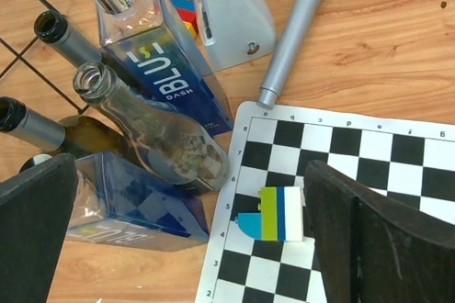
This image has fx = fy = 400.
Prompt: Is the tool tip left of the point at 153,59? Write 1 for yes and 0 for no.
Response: 0

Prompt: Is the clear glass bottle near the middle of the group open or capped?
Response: Open, no cap

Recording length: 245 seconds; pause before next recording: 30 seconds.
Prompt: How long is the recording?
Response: The recording is 245 seconds long.

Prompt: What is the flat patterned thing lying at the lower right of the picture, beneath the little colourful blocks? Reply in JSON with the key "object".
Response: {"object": "black and white checkerboard"}

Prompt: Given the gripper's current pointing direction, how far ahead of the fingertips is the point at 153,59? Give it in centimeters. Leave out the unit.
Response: 19.0

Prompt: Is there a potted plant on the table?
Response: No, there isn't.

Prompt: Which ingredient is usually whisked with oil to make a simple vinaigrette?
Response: Vinegar

